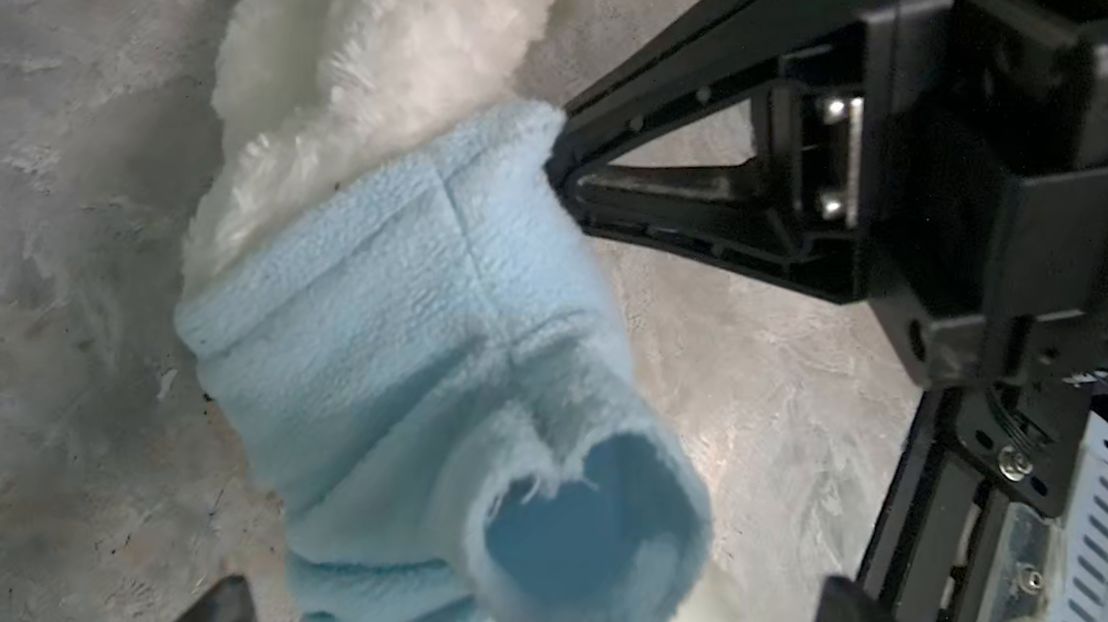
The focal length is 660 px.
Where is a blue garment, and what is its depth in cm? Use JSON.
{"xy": [416, 364], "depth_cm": 12.7}
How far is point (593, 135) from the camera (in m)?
0.14
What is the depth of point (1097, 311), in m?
0.11
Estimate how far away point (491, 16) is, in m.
0.16
